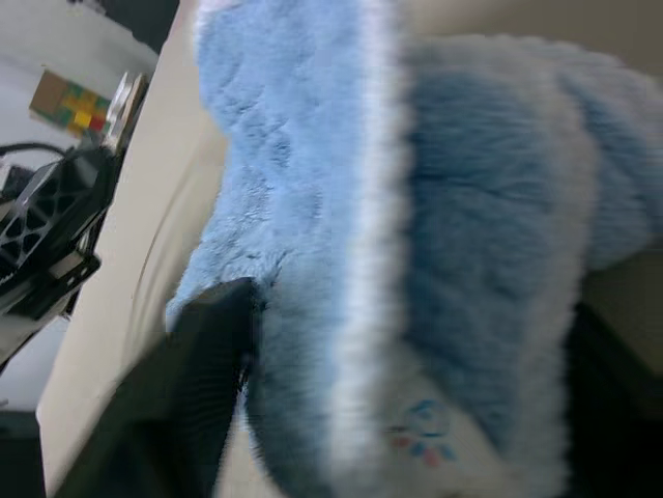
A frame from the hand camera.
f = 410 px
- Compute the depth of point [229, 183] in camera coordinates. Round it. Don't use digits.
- thirteen centimetres
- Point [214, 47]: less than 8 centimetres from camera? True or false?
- false
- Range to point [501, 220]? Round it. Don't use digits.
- six centimetres
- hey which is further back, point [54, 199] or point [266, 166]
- point [54, 199]
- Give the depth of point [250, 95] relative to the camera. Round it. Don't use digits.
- eleven centimetres
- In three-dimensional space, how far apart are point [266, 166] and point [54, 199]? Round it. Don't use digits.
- twelve centimetres
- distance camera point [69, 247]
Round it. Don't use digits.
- twenty centimetres
